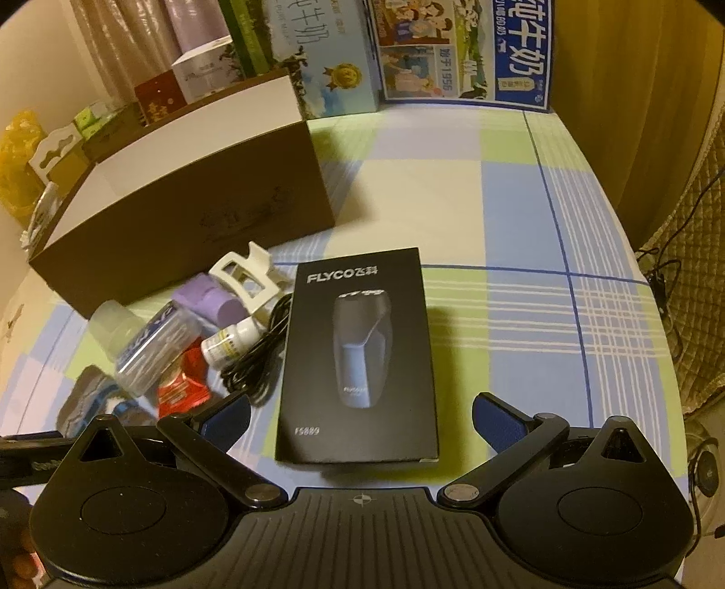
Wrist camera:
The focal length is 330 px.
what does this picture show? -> a gripper's view of a cluttered table with a black flyco box in front, some small odds and ends beside it and larger cartons behind.
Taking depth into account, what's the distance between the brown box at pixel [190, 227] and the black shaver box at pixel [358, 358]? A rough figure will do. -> 22cm
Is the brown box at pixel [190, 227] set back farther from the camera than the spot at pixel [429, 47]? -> Nope
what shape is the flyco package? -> a rectangular box
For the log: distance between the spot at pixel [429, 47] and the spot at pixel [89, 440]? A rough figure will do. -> 57cm
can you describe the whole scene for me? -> a robot gripper is reaching over a table with a checked blue, green and cream cloth, and a dark product box sits between its jaws. to the left there's a cluster of small items like a coiled black cable, a white bottle and a red packet, next to a bigger brown box. more cartons with printed sides stand at the back, and there are curtains behind the table.
